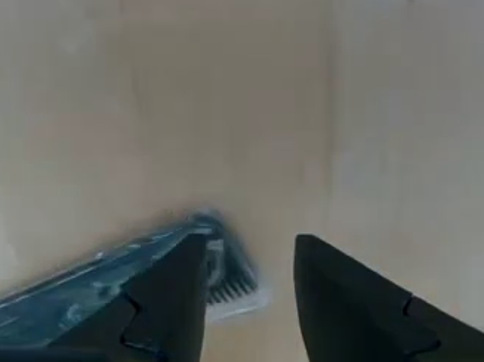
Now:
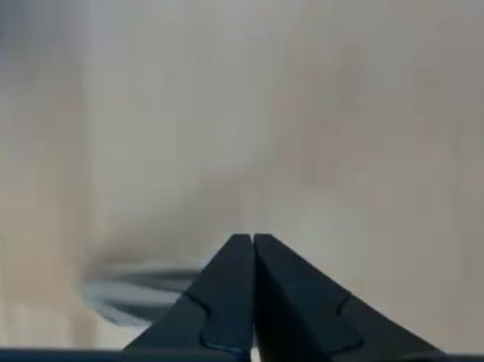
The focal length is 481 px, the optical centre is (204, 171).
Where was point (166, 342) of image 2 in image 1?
on the gripper
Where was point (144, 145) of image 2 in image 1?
out of view
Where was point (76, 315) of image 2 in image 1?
out of view
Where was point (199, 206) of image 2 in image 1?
out of view
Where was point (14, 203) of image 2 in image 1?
out of view
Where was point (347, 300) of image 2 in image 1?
on the gripper
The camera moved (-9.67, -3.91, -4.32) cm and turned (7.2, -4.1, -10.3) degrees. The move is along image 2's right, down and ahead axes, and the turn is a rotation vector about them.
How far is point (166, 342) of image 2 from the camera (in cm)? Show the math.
In image 1: it moves with the camera, so can't triangulate
Depth by eye ≈ 6.0 cm
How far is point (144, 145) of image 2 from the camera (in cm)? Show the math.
In image 1: out of view, so can't triangulate
Depth by eye ≈ 17.8 cm
